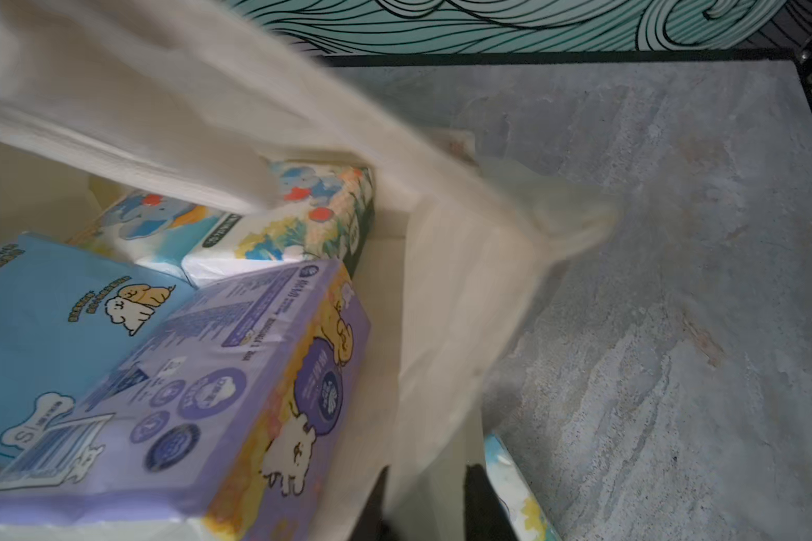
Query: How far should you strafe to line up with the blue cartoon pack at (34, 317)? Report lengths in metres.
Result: left by 0.162 metres
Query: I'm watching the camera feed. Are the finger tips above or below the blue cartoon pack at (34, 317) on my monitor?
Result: below
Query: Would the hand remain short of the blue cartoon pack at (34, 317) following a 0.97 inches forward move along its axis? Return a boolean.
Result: true
